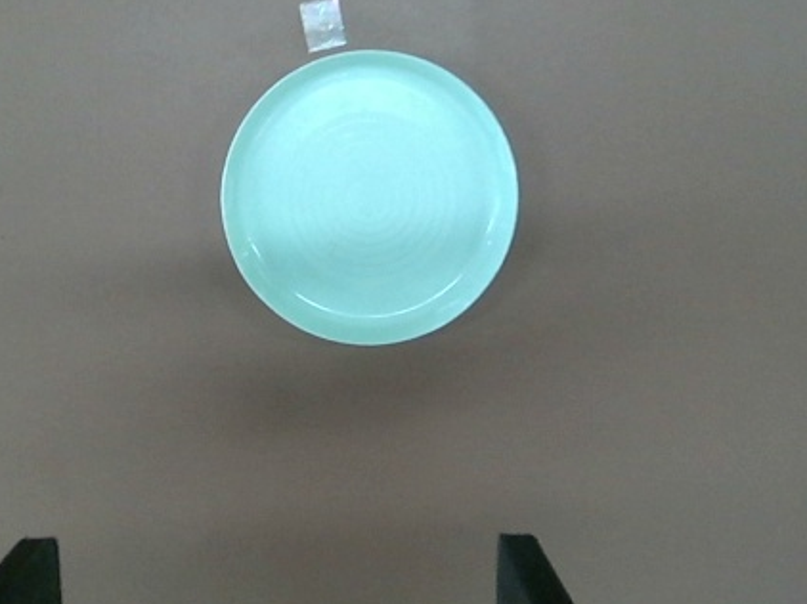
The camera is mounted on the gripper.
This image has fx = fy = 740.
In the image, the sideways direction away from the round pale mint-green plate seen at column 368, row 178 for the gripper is left.
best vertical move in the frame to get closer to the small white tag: up
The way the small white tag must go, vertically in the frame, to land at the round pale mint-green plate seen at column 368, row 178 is down.
